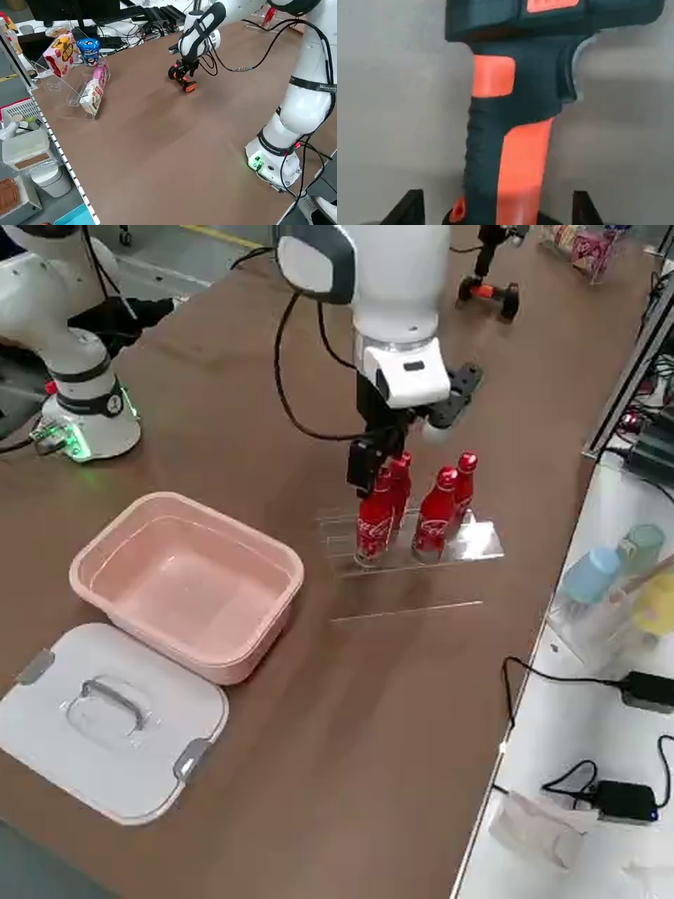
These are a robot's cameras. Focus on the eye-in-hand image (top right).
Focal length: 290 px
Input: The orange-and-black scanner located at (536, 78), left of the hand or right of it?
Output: right
